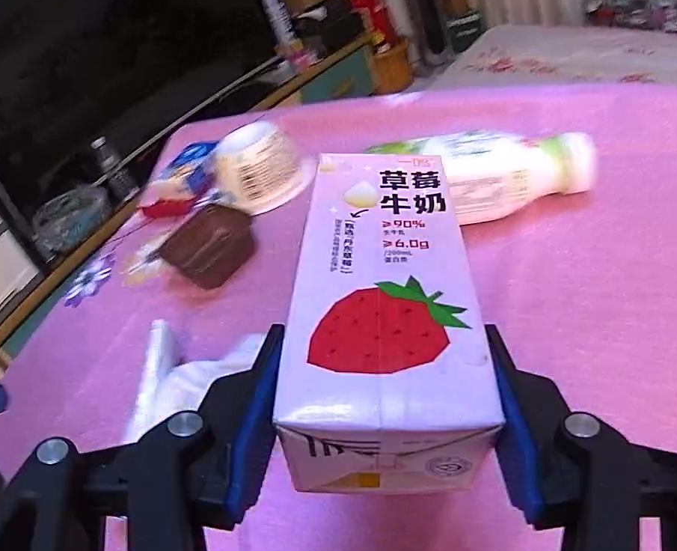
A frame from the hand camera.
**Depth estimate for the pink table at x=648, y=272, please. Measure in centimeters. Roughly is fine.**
21 centimeters.

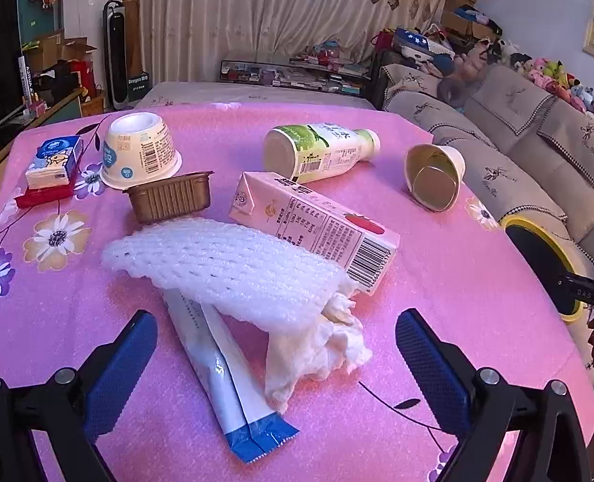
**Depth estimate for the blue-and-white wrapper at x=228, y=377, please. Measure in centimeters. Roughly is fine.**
14 centimeters.

